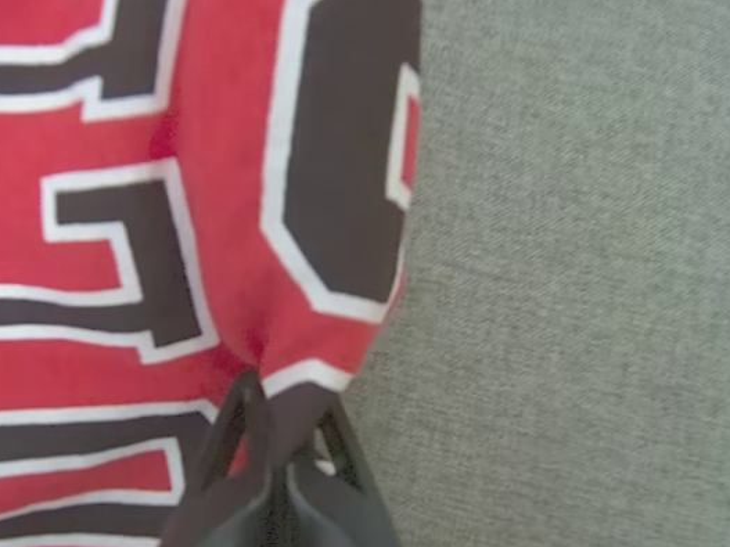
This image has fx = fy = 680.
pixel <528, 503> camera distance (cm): 14.2
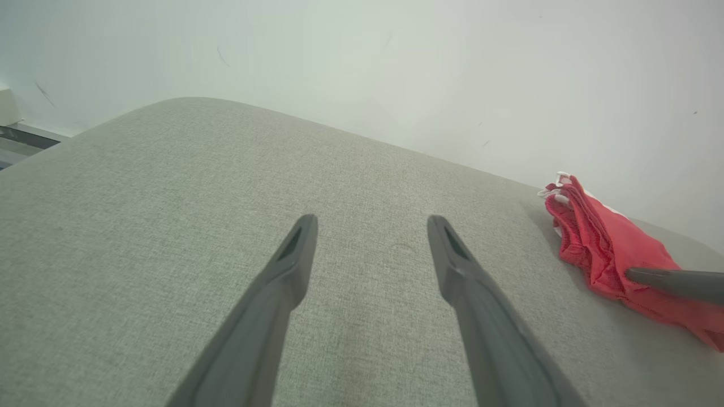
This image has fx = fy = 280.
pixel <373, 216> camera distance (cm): 25.9
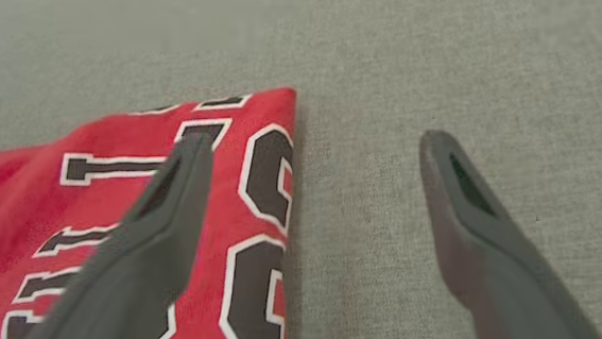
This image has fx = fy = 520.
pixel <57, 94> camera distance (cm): 32.4
